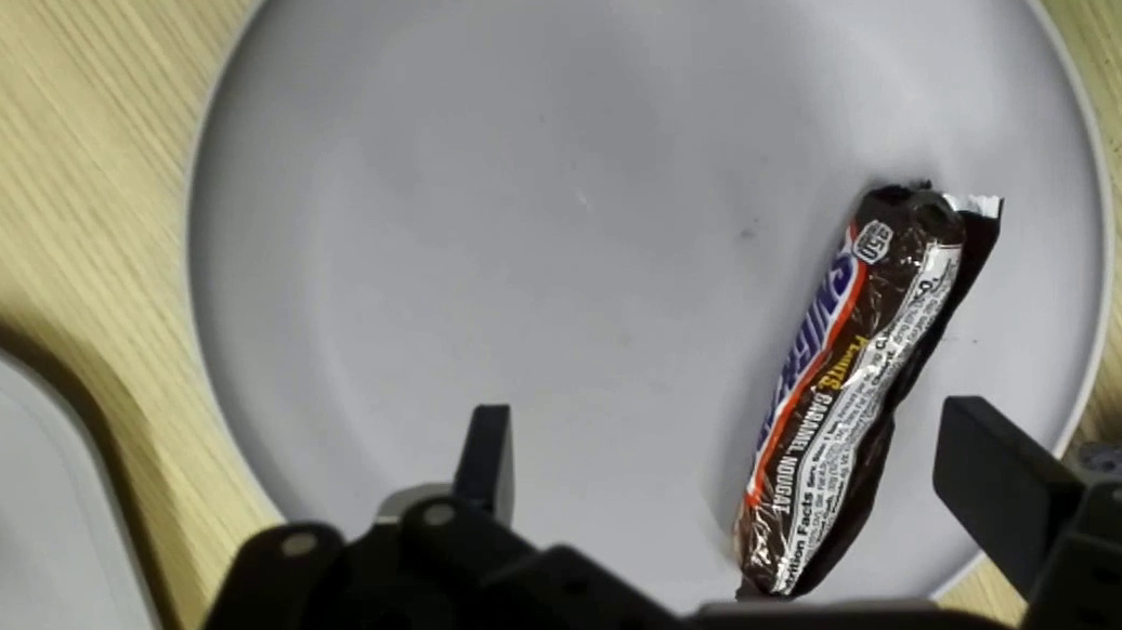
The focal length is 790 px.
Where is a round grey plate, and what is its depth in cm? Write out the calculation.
Location: (525, 234)
Edges: (191, 286), (1109, 286)
Span in the image = 1109 - 191 = 918 px
Physical span: about 26.6 cm
Distance from the camera = focal length * physical span / span in the image = 790 * 26.6 / 918 = 22.9 cm
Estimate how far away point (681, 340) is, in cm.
24.5
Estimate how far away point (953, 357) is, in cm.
23.8
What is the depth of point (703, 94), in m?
0.221
